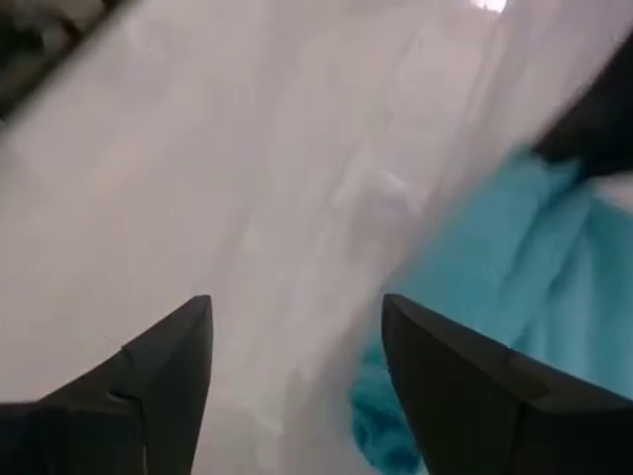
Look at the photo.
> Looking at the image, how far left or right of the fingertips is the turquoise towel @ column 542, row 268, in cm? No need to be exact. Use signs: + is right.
10
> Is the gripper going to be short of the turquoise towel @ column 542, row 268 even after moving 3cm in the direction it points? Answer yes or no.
yes
